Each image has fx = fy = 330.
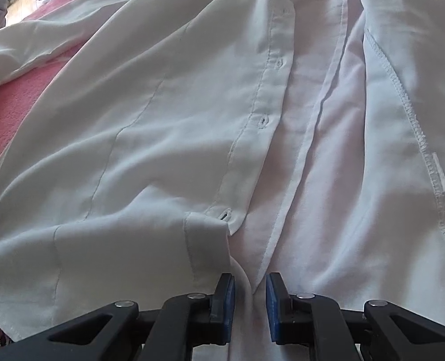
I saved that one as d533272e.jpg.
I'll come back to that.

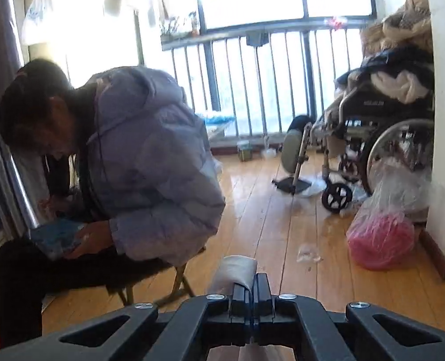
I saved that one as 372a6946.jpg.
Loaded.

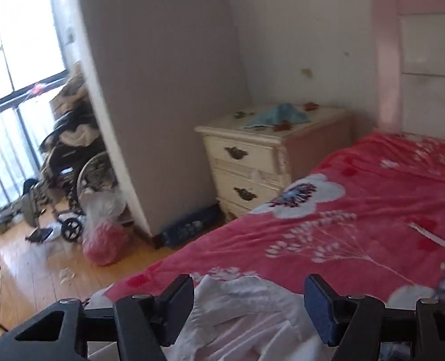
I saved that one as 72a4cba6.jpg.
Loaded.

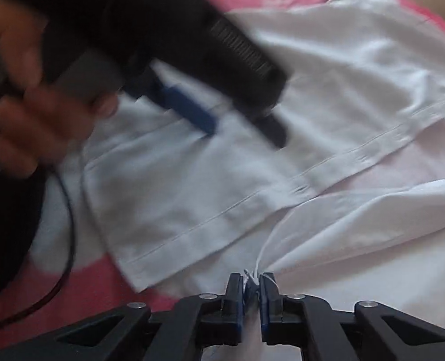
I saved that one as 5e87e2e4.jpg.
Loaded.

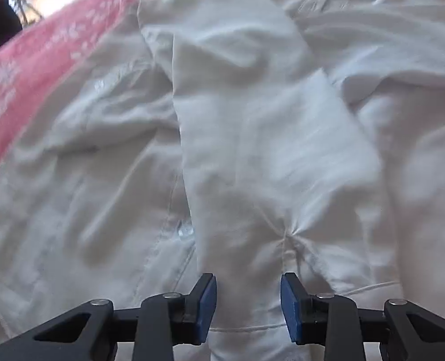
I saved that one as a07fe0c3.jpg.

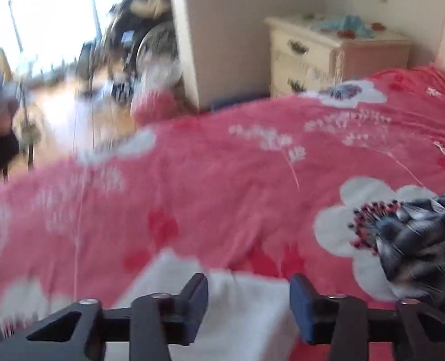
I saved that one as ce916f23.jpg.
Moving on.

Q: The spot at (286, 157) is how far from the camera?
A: 61.7 cm.
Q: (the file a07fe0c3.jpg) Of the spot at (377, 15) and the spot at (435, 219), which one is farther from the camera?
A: The spot at (377, 15).
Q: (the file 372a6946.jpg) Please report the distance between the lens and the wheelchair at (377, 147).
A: 122.7 cm or so.
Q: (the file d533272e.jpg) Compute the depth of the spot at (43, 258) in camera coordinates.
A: Roughly 19.3 cm from the viewpoint.
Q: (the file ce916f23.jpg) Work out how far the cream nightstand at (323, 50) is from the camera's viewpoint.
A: Roughly 110.1 cm.
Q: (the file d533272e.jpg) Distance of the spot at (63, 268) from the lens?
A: The spot at (63, 268) sits about 18.8 cm away.
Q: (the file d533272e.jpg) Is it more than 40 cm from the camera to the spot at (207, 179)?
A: No.
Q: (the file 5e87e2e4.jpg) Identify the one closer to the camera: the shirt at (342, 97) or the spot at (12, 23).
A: The spot at (12, 23) is the nearer one.
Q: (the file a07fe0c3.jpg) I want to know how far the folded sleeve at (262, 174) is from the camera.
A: Approximately 19.7 cm.
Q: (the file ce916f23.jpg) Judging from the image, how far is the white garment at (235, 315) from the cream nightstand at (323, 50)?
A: Roughly 103.6 cm in a straight line.
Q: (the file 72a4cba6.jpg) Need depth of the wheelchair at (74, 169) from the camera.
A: Its depth is about 180.7 cm.
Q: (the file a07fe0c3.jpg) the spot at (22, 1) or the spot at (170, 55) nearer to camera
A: The nearer one is the spot at (170, 55).
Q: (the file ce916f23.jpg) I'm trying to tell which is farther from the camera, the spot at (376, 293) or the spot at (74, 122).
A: The spot at (74, 122) is the more distant one.
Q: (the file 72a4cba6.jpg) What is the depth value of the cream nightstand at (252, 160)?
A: Close to 122.9 cm.
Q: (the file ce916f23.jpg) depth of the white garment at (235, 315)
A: Its depth is about 36.5 cm.
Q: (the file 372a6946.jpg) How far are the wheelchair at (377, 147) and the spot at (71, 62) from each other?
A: Looks like 140.9 cm.
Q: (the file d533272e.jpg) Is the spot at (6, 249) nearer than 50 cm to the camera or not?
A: Yes.
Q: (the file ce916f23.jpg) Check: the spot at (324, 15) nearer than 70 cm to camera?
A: No.
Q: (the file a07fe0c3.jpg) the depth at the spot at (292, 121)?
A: Around 22.5 cm.
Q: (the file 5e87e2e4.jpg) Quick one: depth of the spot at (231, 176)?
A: I'd estimate 23.6 cm.
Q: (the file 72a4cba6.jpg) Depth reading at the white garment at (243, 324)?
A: 46.3 cm, roughly.
